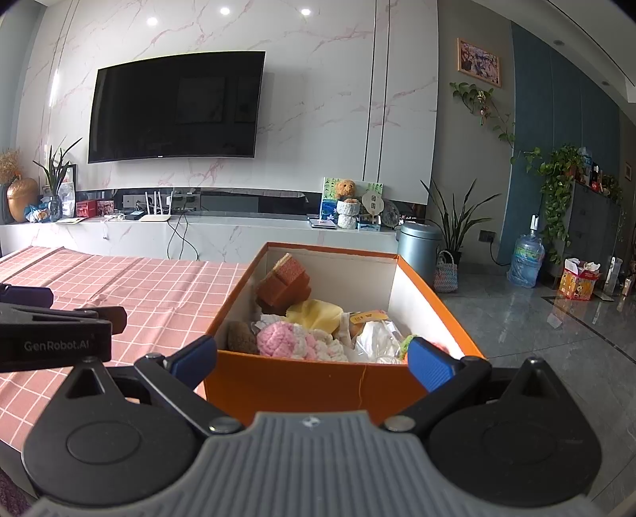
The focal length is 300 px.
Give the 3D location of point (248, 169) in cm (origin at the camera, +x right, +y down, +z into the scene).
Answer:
(-41.5, -61.7, 177.8)

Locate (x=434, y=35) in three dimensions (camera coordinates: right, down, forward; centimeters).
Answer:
(87.1, -168.7, 154.1)

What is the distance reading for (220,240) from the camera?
1645mm

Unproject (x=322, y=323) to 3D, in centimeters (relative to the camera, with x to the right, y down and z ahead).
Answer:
(0.9, 6.3, 33.0)

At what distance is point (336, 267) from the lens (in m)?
0.466

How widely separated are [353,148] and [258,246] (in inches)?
34.13

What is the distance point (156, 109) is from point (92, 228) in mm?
854

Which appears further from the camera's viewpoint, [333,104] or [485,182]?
[485,182]

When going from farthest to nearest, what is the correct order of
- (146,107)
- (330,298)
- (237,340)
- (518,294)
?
1. (518,294)
2. (146,107)
3. (330,298)
4. (237,340)

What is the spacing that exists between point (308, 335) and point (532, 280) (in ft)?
8.076

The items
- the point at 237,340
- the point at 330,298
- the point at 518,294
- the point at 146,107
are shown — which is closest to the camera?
the point at 237,340

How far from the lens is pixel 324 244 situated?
1722 millimetres

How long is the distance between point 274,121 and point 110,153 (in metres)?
1.125

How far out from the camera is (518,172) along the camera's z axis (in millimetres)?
1923

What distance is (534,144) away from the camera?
184.1cm

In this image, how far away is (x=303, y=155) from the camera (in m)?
1.786

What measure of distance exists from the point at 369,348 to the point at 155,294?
0.410 m

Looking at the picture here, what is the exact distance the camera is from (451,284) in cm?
173.2

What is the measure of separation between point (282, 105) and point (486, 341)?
176.6cm

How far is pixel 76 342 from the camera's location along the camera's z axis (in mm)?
103

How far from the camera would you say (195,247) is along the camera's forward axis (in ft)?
5.373

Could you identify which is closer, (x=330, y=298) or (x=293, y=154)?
(x=330, y=298)

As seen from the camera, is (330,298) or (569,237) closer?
(330,298)
